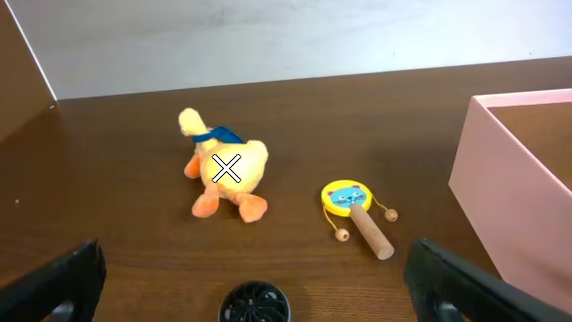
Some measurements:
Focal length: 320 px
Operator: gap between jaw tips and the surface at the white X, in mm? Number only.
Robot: 240
